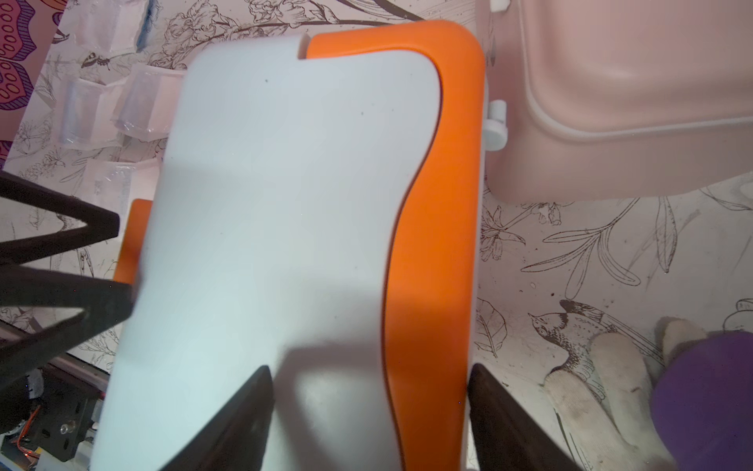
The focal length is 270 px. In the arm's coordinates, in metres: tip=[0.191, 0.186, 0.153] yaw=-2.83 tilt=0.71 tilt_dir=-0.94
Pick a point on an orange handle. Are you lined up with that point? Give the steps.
Orange handle: at (431, 203)
Where the gripper would land if lowered straight down: (371, 382)
Gap right in the image ~ 0.023 m
Gap up in the image ~ 0.059 m
Image right, in the arm's axes = (cos(yaw), sin(yaw)) = (cos(-2.83), sin(-2.83)) = (-0.952, -0.307)
Image up, in the arm's axes = (-sin(yaw), cos(yaw)) = (0.307, -0.952)
Move = gap right * image right + gap up * image up = 0.023 * (-0.952, -0.307) + 0.059 * (0.307, -0.952) = (-0.004, -0.063) m
New position = tip + move = (0.191, 0.186) + (-0.004, -0.063) = (0.187, 0.123) m
Distance to move = sqrt((-0.004)**2 + (-0.063)**2) = 0.063 m
Lined up (within 0.02 m)? 0.063 >= 0.02, so no
